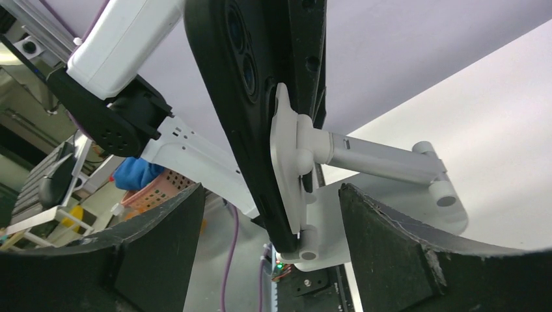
### How far left or right should I steer the arm to line up with the stand at (371,158)? Use inches. Use signs: + is left.
-2.1

### What's the forward offset of the stand at (371,158) from the fingertips along the tool axis? Use inches.
0.5

### Fingertips: closer than 1 inch to the phone at (241,84)? Answer yes or no.
No

